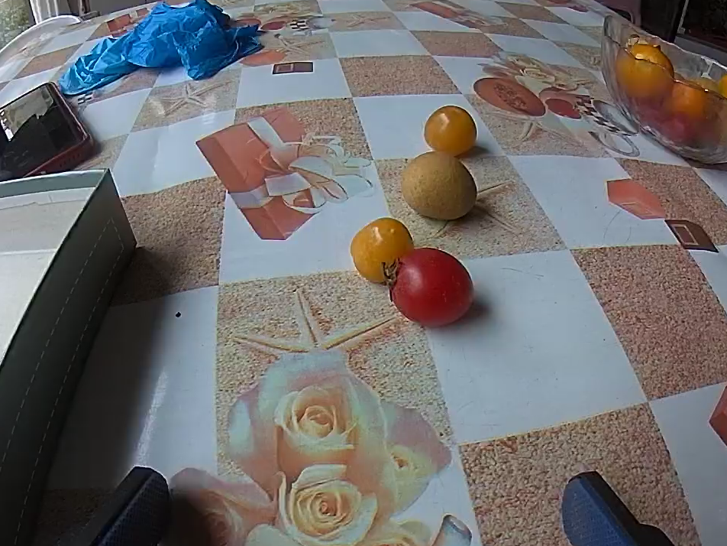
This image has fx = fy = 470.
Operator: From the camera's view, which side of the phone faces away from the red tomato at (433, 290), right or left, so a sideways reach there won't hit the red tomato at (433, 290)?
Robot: left
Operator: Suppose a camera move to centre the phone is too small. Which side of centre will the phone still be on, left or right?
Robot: left
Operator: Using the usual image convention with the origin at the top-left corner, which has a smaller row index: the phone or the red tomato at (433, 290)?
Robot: the phone
